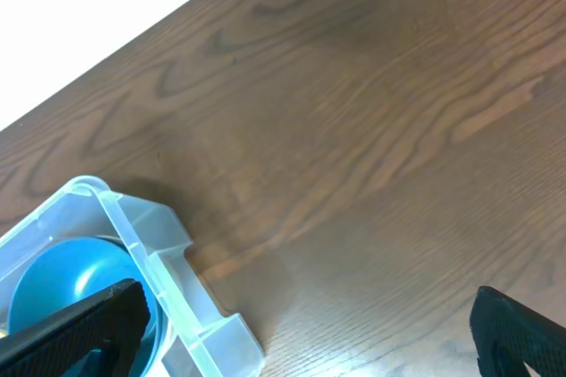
the blue bowl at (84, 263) sideways distance from gripper: Left 256mm.
hand lateral shift for the container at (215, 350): Left 84mm.
the blue bowl range from camera: 391mm.
